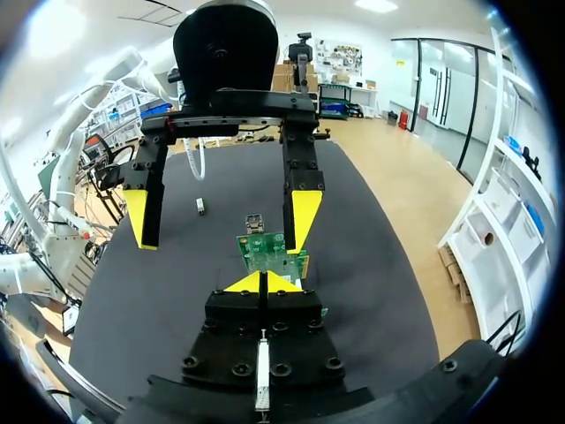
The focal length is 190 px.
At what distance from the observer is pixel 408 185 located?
5.170 feet

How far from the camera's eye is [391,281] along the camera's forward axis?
24.4 cm

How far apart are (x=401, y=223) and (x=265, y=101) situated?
5.025 ft

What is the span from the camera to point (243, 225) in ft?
1.227

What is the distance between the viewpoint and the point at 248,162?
564 millimetres

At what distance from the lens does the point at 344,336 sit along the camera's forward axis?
0.196 metres

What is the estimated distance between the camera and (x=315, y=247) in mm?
318

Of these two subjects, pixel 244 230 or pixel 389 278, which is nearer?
pixel 389 278

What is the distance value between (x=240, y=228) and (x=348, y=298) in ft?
0.781

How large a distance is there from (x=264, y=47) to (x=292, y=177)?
0.089 metres

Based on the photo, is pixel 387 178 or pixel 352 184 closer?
pixel 352 184

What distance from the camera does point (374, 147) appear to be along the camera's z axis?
2.257 meters

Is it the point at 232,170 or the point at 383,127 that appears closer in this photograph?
the point at 232,170

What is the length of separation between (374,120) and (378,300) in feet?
13.806

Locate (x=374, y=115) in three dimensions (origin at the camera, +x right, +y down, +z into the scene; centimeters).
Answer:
(238.7, -212.2, 347.2)

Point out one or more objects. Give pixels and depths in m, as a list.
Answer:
- board [271, 252]: 0.178 m
- module [201, 206]: 0.415 m

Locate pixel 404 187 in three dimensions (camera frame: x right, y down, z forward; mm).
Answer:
(1367, -196, 1560)

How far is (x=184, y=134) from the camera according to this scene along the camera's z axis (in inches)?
5.52
